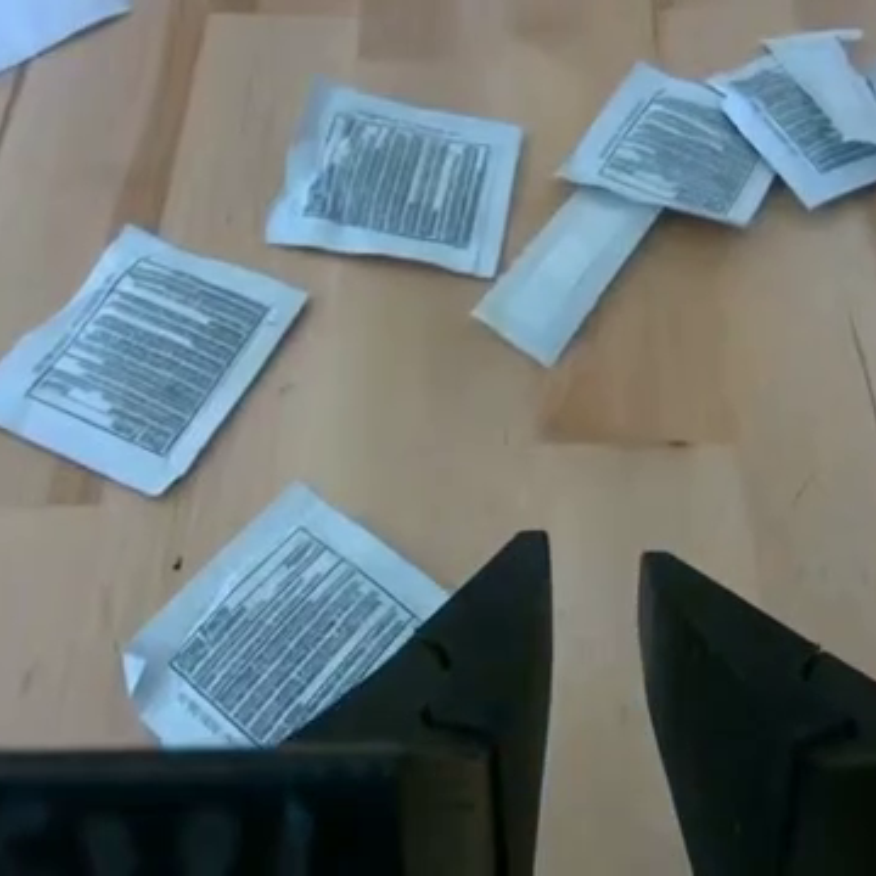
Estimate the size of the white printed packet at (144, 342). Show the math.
True span ~ 5.5 cm
Edges: (61, 456), (207, 258)
Span in the image = sqrt((207 - 61)**2 + (456 - 258)**2) = 246 px
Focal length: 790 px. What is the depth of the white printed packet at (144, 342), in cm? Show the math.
Distance from the camera = focal length * true span / span in the image = 790 * 5.5 / 246 = 17.7 cm
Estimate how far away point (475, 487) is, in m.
0.161
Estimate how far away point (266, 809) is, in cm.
3.6
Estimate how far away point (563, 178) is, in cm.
20.1
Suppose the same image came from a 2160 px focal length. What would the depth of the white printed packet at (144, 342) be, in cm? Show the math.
Distance from the camera = focal length * true span / span in the image = 2160 * 5.5 / 246 = 48.3 cm
